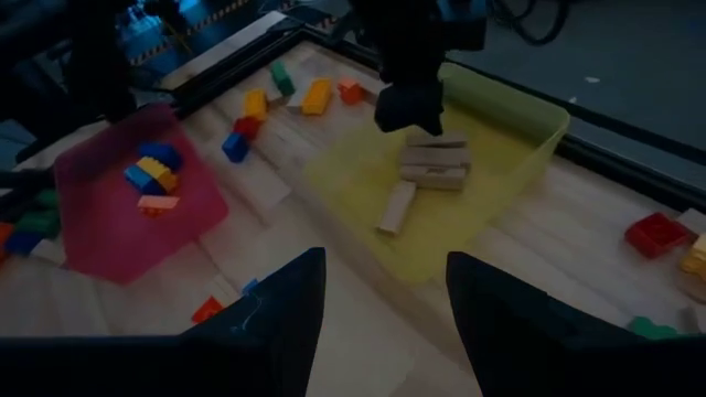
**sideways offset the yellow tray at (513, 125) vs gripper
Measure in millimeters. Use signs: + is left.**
-187

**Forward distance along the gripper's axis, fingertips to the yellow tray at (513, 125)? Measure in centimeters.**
36.0

